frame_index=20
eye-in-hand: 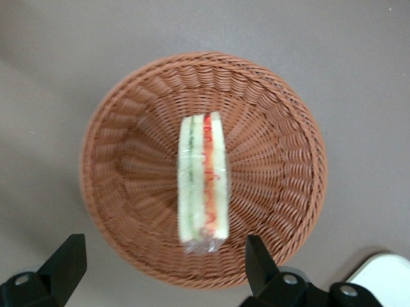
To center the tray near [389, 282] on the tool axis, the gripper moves 29.8 cm to the right and 16.7 cm down.
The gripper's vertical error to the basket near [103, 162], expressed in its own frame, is 0.7 cm up.
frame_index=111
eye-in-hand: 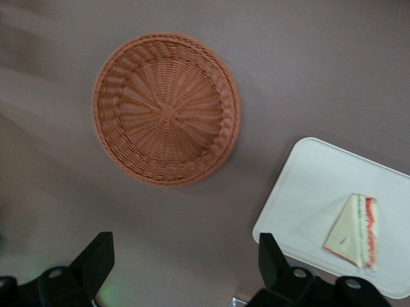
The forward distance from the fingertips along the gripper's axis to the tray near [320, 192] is 35.3 cm.
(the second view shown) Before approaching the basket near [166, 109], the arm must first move 6.8 cm to the left and 9.1 cm up.
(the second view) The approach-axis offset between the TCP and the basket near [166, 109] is 36.9 cm.
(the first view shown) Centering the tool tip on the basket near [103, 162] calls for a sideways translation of 9.7 cm to the left.
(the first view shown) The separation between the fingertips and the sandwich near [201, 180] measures 12.1 cm.
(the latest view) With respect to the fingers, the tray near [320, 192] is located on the right.
